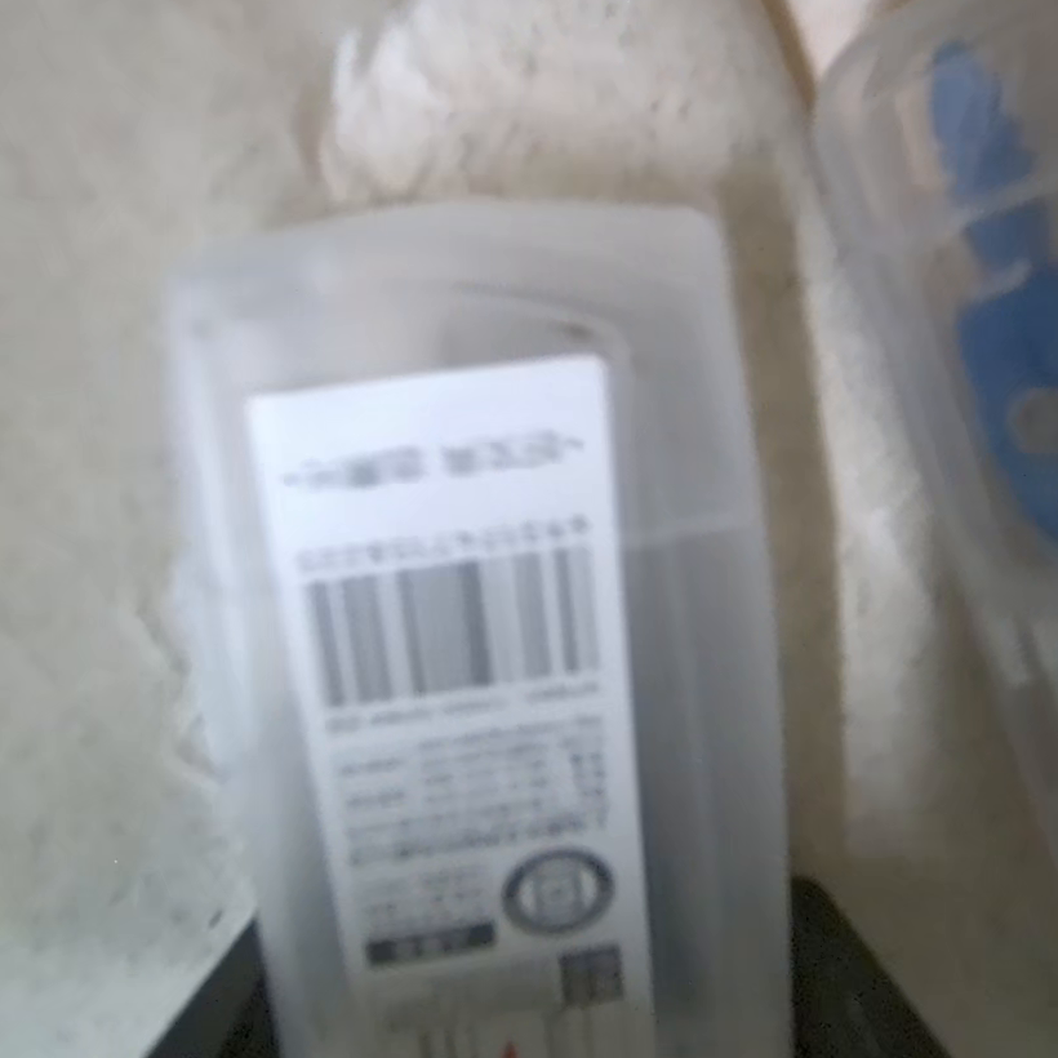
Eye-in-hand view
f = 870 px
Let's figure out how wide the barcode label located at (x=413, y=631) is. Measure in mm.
I'd estimate 10mm.

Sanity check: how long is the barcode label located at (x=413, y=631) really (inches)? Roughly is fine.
That's around 1in.

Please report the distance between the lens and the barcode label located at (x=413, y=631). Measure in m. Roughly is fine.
I'd say 0.07m.

